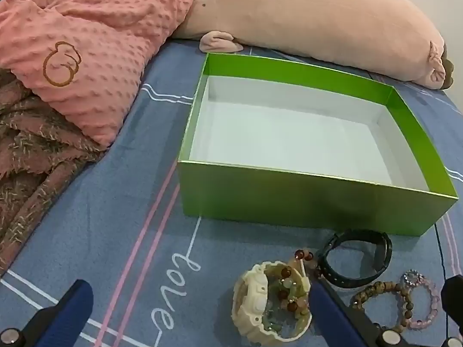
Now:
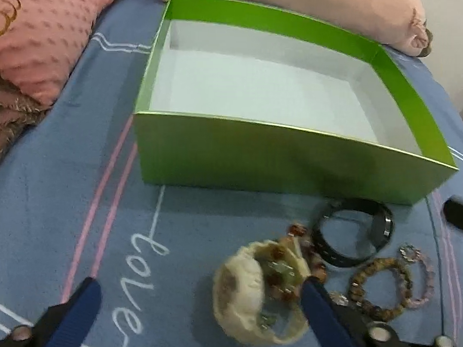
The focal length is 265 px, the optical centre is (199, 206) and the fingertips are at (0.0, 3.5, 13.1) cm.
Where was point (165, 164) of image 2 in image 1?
[202, 201]
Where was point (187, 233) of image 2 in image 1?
[217, 255]
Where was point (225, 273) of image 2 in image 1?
[242, 285]
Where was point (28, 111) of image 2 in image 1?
[89, 150]
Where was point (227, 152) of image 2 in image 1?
[251, 194]
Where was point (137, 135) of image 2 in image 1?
[179, 178]
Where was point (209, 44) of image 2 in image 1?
[242, 96]
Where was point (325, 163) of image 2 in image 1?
[337, 202]
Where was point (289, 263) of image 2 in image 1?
[295, 280]
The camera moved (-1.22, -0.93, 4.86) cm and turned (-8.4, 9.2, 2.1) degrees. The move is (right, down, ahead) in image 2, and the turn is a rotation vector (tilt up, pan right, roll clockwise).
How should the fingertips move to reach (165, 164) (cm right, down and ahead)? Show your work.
Same point in image 1: (202, 201)
Lens distortion: small
With the camera's turn undone = (202, 201) rotated by (8.4, -9.2, -2.1) degrees = (158, 162)
Disparity in x = 158 - 165 = -7 px, too small to triangulate
Depth ≈ 16.9 cm
Right of the camera = (x - centre x) · depth / focal length = (165 - 199) · 16.9 / 265 = -2.2 cm
Down from the camera = (y - centre y) · depth / focal length = (164 - 206) · 16.9 / 265 = -2.7 cm
From the fingertips = (right, down, depth) - fingertips = (-2.2, -2.7, 16.9) - (0.0, 3.5, 13.1) = (-2.2, -6.2, 3.8) cm
Is that point where the fingertips would close? no
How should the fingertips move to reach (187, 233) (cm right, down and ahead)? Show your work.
Same point in image 1: (217, 255)
Lens distortion: small
With the camera's turn undone = (217, 255) rotated by (8.4, -9.2, -2.1) degrees = (175, 216)
Disparity in y = 216 - 233 = -17 px
Pixels from centre = 216 - 206 = 10 px
Depth = (focal length · move down - pixels from centre · move ahead) / disparity = (265 · (-0.93) - 10 · 4.86) / (-17) = (-246.45 - 48.6) / (-17) = -295.05 / (-17) = 17.4 cm
Right of the camera = (x - centre x) · depth / focal length = (187 - 199) · 17.4 / 265 = -0.8 cm
Down from the camera = (y - centre y) · depth / focal length = (233 - 206) · 17.4 / 265 = 1.8 cm
From the fingertips = (right, down, depth) - fingertips = (-0.8, 1.8, 17.4) - (0.0, 3.5, 13.1) = (-0.8, -1.7, 4.3) cm
Is that point where the fingertips would close? no
